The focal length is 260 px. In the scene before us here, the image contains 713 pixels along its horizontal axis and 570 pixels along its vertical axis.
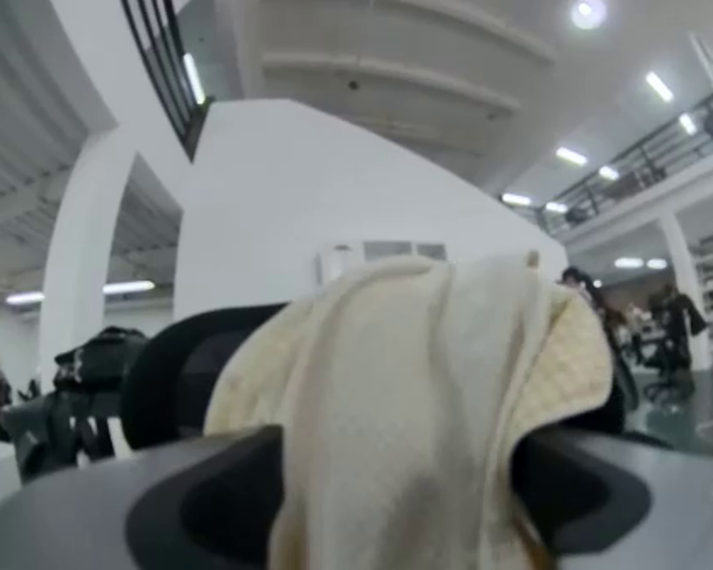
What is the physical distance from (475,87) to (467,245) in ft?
14.389

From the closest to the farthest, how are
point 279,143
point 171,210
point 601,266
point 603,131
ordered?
point 171,210 → point 279,143 → point 603,131 → point 601,266

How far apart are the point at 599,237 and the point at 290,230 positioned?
4.996 metres

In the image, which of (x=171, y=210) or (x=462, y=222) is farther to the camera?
(x=462, y=222)

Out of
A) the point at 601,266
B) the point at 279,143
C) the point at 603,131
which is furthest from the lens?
the point at 601,266

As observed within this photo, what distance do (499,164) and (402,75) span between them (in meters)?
3.016

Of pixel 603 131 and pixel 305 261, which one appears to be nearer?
pixel 305 261

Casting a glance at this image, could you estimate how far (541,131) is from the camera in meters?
4.033

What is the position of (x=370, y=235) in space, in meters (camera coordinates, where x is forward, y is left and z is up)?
(2.086, -0.106, 0.405)

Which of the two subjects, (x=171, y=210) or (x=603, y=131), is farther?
(x=603, y=131)

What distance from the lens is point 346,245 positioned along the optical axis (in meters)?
1.881

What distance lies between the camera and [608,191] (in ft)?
10.793

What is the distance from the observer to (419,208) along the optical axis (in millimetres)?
2258

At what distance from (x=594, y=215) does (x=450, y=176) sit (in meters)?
3.596

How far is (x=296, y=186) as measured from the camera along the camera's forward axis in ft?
7.012

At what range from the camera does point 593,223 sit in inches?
133.74

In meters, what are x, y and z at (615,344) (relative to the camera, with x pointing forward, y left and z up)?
(1.265, -1.870, -0.417)

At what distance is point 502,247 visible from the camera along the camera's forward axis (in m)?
2.316

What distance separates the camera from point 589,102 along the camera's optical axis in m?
2.974

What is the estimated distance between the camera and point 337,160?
2.280m

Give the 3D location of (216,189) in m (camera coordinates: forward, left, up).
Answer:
(2.042, 1.187, 0.801)

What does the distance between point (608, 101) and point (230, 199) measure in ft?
19.765

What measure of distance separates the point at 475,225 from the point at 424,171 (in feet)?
2.489
